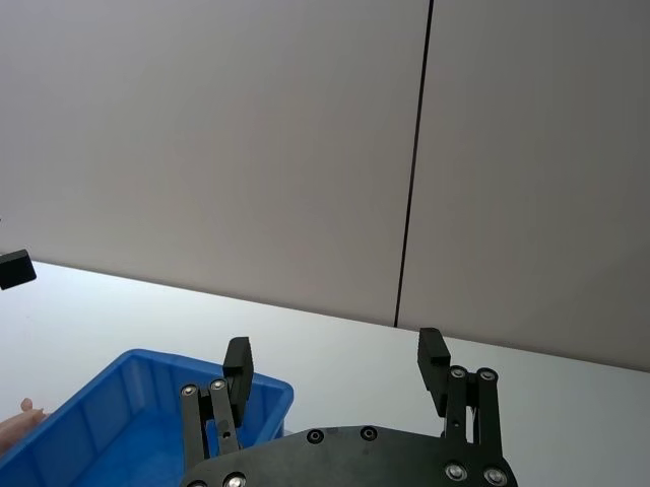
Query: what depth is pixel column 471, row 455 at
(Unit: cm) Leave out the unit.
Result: 10.4
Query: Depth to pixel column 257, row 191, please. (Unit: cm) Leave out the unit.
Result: 56.8
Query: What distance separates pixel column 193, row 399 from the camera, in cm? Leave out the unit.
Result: 14.4
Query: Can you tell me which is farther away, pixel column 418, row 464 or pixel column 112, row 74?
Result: pixel column 112, row 74
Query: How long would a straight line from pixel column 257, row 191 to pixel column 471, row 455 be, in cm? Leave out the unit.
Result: 50.0
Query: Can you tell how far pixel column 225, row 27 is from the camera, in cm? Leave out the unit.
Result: 49.5
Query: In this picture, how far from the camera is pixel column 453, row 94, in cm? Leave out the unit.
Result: 45.2
